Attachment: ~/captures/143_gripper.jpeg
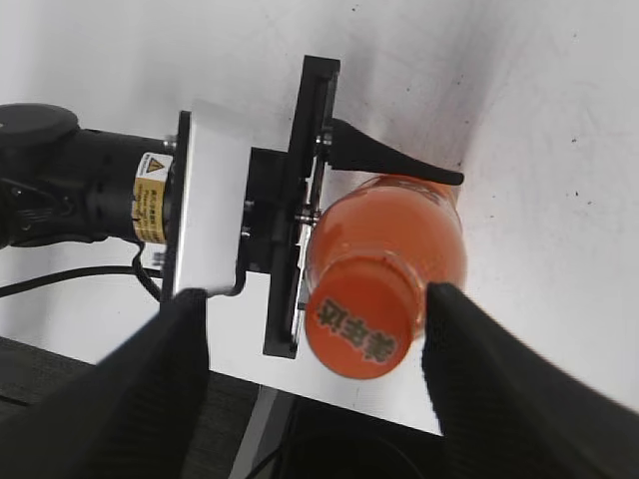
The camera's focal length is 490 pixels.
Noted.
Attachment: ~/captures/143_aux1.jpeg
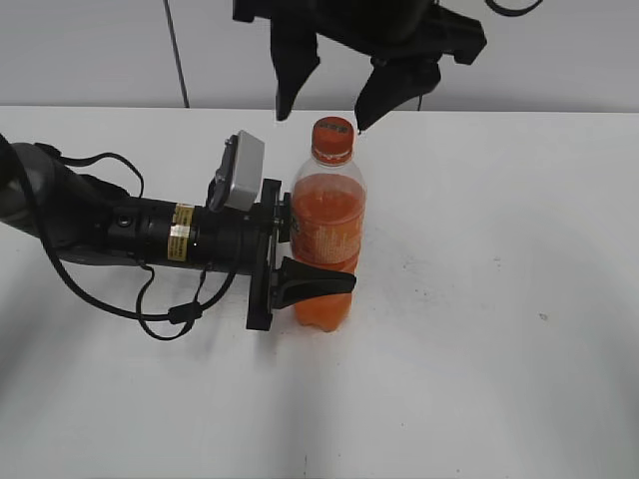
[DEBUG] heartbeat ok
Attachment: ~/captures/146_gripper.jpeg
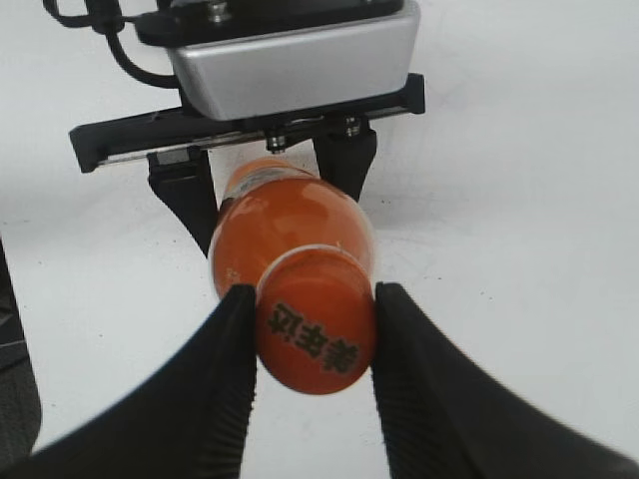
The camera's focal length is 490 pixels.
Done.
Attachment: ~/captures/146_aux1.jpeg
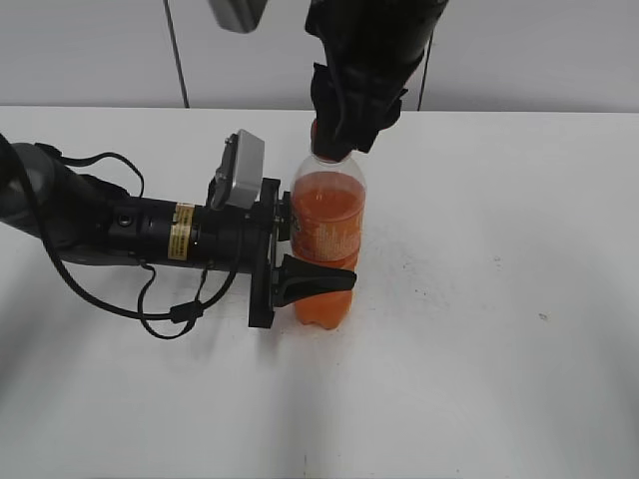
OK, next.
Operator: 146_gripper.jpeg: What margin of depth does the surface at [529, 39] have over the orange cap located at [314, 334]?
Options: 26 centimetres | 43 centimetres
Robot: 26 centimetres
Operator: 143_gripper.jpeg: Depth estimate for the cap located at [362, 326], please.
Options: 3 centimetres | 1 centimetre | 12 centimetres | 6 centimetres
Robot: 12 centimetres
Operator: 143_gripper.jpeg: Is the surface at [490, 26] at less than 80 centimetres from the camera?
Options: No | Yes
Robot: Yes
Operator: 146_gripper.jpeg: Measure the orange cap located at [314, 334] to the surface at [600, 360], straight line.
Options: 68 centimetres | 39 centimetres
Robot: 39 centimetres
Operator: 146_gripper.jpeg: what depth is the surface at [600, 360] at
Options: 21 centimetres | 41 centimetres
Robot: 41 centimetres
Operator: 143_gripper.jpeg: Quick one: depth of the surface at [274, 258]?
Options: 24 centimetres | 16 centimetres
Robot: 24 centimetres
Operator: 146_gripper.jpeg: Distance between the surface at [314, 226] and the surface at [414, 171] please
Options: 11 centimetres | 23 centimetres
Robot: 23 centimetres
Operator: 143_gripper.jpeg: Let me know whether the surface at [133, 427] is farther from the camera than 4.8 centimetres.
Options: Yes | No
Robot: Yes
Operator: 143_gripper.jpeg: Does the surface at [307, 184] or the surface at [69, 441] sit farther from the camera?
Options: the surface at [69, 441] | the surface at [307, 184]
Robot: the surface at [307, 184]
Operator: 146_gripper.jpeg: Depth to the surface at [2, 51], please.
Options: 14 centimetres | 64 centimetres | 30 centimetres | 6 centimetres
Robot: 30 centimetres
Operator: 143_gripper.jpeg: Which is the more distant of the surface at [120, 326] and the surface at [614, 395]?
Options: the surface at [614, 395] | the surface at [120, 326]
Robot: the surface at [120, 326]
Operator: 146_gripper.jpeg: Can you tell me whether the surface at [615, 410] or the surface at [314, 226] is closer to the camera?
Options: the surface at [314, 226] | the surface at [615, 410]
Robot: the surface at [314, 226]
